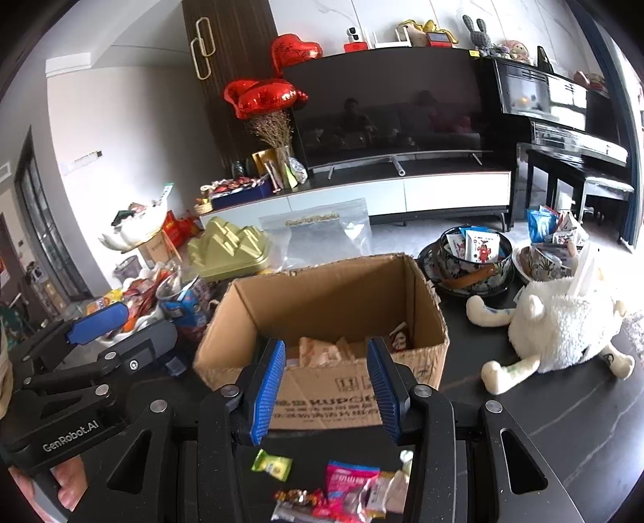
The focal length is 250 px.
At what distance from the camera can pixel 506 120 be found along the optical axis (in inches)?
34.83

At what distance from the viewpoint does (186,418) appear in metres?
0.061

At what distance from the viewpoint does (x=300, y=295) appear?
1.058ft

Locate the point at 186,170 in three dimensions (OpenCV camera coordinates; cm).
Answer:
(-171.2, -130.4, 248.9)

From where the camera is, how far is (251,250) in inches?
17.94

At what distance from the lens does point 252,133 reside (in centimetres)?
139.9

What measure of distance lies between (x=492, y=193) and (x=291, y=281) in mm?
1336

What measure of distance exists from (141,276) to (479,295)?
0.769m

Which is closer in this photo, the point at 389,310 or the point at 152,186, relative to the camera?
the point at 389,310

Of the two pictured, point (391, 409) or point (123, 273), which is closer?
point (391, 409)

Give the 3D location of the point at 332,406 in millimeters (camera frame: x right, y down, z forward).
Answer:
(6, 127, 220)

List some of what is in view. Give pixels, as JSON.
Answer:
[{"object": "plush sheep", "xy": [564, 322]}]

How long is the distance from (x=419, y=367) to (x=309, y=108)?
151.0 cm

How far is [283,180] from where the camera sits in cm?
138.2

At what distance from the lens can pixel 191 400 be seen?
13.18 inches

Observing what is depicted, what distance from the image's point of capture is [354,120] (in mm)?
1252

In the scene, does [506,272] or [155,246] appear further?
[155,246]

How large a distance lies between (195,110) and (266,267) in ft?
11.526
